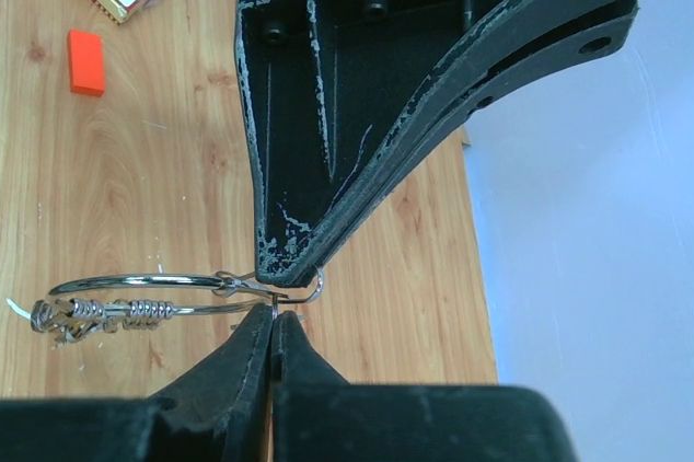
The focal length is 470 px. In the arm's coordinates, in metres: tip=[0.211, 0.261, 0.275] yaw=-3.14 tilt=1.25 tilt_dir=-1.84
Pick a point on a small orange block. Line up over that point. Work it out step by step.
Small orange block: at (87, 49)
Spot straight below the gripper: (69, 360)
Gap right in the picture ≈ -0.022 m, after correcting for the viewing angle (in raw pixels, the point is right of the landing spot)
Gap up in the picture ≈ 0.251 m
Picture right, in the arm's axes = (cos(yaw), sin(yaw)) = (cos(-3.14), sin(-3.14)) = (-1.000, -0.002)
Picture up, in the arm's axes = (-sin(yaw), cos(yaw)) = (0.002, -1.000)
Move = gap right · picture right + gap up · picture up = -0.022 · (-1.000, -0.002) + 0.251 · (0.002, -1.000) = (0.023, -0.251) m
New position = tip + move = (0.211, 0.261) + (0.023, -0.251) = (0.234, 0.010) m
Length of the move = √(0.023² + (-0.251)²) = 0.252 m
Already lined up (within 0.02 m)? 0.252 ≥ 0.02, so no
